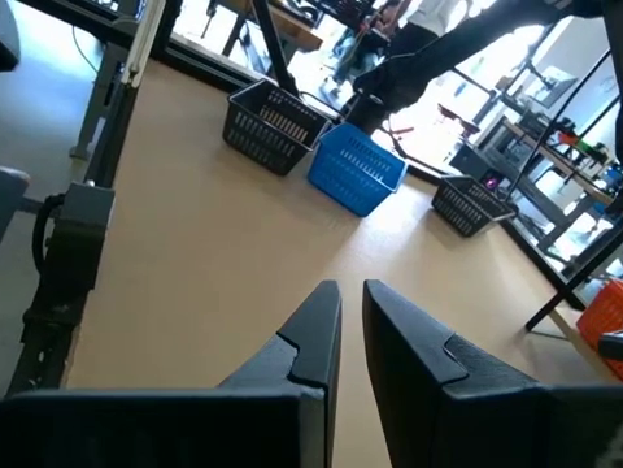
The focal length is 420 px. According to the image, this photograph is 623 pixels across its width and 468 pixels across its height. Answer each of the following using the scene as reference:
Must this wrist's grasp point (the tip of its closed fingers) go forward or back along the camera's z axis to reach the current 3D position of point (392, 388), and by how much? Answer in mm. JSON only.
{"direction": "back", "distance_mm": 28}

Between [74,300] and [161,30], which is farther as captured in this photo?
[161,30]

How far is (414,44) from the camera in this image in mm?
654

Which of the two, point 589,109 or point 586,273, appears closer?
point 586,273

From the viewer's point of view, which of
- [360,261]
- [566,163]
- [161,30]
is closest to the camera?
[360,261]

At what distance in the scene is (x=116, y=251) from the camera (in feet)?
0.942

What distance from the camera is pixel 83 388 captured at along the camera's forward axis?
208 millimetres

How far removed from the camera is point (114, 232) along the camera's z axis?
0.300 metres

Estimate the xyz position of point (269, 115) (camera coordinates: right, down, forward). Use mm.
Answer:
(-60, -170, 612)

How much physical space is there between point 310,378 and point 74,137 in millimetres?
1756

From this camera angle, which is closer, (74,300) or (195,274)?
(74,300)

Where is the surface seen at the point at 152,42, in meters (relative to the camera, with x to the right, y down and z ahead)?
(-0.194, -0.233, 0.520)

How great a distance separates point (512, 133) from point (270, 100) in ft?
12.302

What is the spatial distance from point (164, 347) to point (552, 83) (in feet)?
14.502

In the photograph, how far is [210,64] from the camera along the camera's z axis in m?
0.619

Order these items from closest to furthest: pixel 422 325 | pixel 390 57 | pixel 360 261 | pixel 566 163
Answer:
pixel 422 325 → pixel 360 261 → pixel 390 57 → pixel 566 163

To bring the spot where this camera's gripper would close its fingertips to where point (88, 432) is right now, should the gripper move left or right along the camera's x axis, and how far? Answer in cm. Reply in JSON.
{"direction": "left", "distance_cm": 3.2}

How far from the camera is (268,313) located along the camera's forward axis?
0.315m

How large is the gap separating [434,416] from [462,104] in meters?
4.589

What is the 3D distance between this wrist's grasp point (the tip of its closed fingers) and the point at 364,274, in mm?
326

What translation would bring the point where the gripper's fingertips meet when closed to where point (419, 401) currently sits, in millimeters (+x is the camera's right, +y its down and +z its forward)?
(4, 8, -41)

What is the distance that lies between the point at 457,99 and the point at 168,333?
4496 mm

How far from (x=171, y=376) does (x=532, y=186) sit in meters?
4.011

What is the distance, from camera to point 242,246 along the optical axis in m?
0.364

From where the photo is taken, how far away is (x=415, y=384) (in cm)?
7.0

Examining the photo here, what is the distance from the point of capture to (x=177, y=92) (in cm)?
53.1

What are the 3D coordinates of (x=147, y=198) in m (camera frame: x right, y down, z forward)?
(-0.133, -0.029, 0.347)
